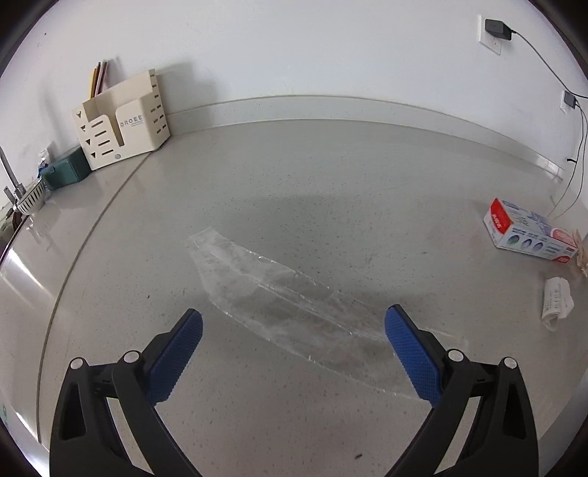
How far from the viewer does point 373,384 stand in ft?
0.382

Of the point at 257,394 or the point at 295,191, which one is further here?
the point at 295,191

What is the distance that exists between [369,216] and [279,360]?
15.9 cm

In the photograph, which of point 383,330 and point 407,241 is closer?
point 383,330

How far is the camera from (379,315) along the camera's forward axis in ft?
0.488

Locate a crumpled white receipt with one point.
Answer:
(557, 306)

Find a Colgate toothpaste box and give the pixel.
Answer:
[529,233]

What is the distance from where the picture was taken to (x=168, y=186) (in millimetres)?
272

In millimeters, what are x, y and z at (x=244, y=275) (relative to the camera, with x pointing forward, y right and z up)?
(175, -39, -24)

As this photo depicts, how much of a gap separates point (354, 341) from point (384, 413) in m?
0.055

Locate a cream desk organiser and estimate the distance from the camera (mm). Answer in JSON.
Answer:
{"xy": [123, 127], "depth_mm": 306}

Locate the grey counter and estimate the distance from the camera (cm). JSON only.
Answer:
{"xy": [331, 184], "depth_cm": 25.7}

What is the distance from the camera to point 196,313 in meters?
0.104

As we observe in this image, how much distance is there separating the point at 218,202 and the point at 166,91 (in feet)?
1.176

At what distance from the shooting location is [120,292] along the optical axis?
0.162 m

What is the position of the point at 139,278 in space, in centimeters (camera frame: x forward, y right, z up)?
(17.3, -14.3, -3.1)

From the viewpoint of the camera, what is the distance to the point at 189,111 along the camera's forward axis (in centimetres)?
38.8

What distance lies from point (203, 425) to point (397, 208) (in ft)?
0.856

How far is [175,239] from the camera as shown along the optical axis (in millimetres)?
204

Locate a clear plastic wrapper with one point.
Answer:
(279, 294)

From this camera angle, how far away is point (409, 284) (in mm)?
164

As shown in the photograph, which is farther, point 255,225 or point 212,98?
point 212,98

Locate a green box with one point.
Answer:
(68,171)
